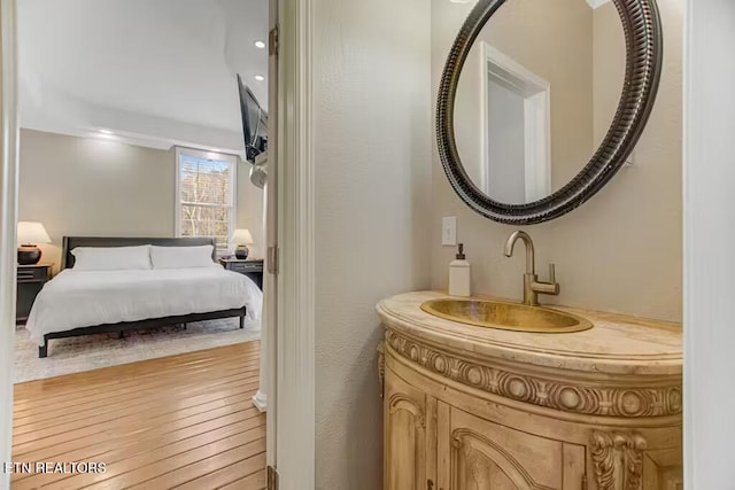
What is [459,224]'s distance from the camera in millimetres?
1441

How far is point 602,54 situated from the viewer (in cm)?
102

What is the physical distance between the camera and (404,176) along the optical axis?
1.46 metres

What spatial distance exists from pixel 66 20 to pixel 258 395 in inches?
130

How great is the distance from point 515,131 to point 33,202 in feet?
20.2

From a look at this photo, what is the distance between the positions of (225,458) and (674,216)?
2.17 m

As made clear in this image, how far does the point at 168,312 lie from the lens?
3674mm

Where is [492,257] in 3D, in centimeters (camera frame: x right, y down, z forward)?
(50, 5, 133)

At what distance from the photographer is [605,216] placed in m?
1.03

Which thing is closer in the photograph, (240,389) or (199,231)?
(240,389)

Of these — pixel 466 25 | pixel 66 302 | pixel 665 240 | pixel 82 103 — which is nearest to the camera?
pixel 665 240

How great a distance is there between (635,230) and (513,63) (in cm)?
75

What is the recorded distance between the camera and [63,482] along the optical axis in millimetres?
1556

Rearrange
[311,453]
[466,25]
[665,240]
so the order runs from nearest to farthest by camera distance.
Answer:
[665,240] → [311,453] → [466,25]

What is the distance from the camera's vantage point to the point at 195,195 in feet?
19.1

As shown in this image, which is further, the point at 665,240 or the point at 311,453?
the point at 311,453

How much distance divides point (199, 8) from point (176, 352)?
304 cm

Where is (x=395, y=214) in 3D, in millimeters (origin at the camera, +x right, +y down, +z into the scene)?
(121, -133, 1423)

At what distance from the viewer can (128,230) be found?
5.24m

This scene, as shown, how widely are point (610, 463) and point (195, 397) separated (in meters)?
2.56

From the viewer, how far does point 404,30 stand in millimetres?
1469

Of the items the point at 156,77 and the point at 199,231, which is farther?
the point at 199,231

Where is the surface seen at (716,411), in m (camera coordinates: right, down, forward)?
(0.45, 0.21, 0.43)
